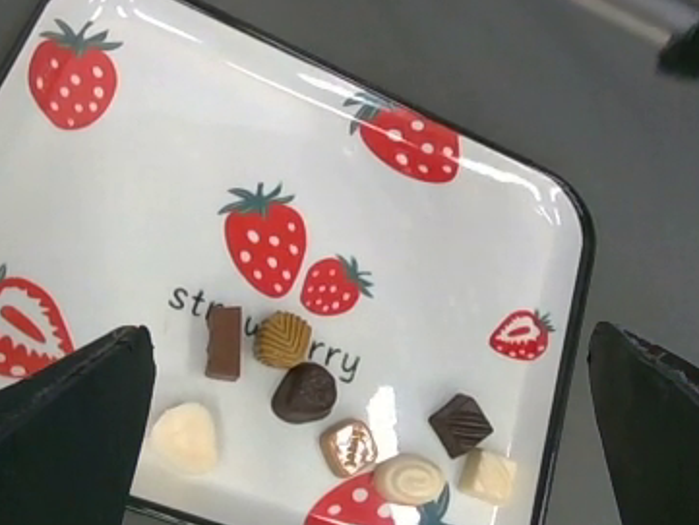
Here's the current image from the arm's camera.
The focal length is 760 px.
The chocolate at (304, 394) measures 0.03 meters across.
